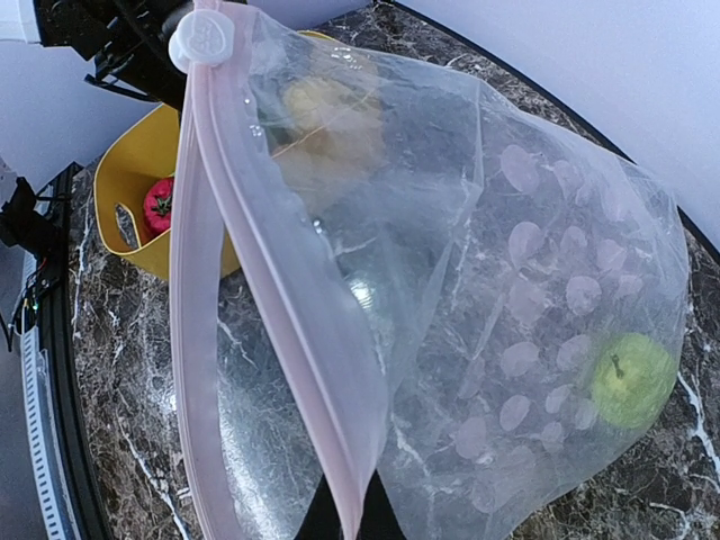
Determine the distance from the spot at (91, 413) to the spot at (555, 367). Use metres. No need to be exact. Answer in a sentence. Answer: In the real scene, the spot at (91, 413) and the spot at (555, 367) are separated by 0.49 m, point to point.
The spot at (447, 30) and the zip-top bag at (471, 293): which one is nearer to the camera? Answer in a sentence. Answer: Of the spot at (447, 30) and the zip-top bag at (471, 293), the camera is closer to the zip-top bag at (471, 293).
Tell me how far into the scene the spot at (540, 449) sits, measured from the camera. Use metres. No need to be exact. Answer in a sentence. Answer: Seen from the camera, the spot at (540, 449) lies at a depth of 0.26 m.
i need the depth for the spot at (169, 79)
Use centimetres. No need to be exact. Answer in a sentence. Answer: The distance from the camera to the spot at (169, 79) is 27 cm.
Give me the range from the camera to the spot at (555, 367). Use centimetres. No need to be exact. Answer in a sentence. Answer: The distance between the lens and the spot at (555, 367) is 29 cm.
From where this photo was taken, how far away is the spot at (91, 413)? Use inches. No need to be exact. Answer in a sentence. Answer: Seen from the camera, the spot at (91, 413) lies at a depth of 14 in.
